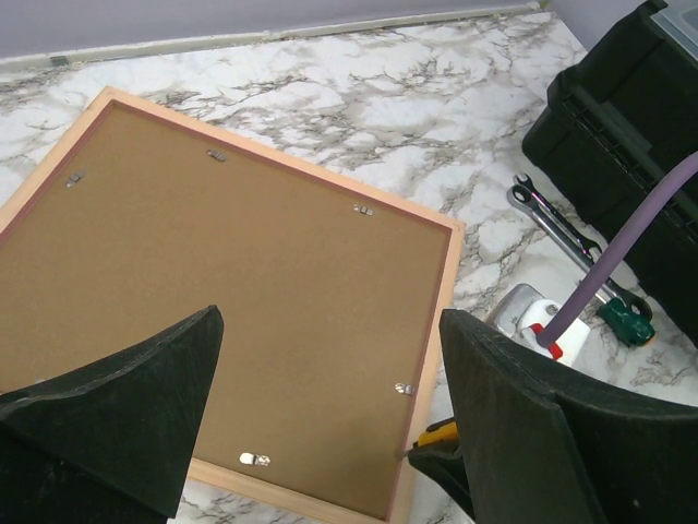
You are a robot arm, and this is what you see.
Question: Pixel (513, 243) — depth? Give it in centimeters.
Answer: 52.9 centimetres

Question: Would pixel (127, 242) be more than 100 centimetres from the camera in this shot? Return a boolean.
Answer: false

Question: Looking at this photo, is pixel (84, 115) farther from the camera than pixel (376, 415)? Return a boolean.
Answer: true

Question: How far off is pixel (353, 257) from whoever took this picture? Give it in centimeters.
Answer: 46.1 centimetres

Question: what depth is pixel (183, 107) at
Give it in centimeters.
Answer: 50.6 centimetres

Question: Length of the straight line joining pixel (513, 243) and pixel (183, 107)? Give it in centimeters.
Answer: 43.2 centimetres

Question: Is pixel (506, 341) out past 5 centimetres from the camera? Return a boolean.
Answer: true

